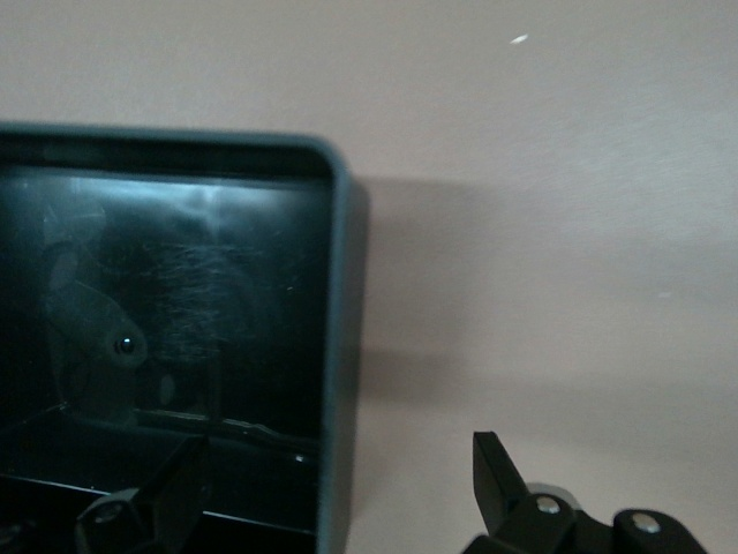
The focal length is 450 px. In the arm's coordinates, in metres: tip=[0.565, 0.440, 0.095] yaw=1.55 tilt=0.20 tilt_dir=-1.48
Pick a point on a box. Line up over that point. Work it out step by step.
Box: pixel (182, 268)
Spot straight below the gripper: (383, 361)
Error right in the image ≈ -0.119 m
Error up in the image ≈ 0.053 m
Image right, in the arm's axes = (cos(yaw), sin(yaw)) = (cos(1.55), sin(1.55)) = (0.021, 1.000)
Image up, in the arm's axes = (-sin(yaw), cos(yaw)) = (-1.000, 0.021)
Move = error right · image right + error up · image up = -0.119 · (0.021, 1.000) + 0.053 · (-1.000, 0.021) = (-0.055, -0.118) m
New position = tip + move = (0.565, 0.440) + (-0.055, -0.118) = (0.510, 0.322) m
Distance to move = √((-0.055)² + (-0.118)²) = 0.130 m
Lined up before the move (within 0.02 m)? 0.130 ≥ 0.02, so no
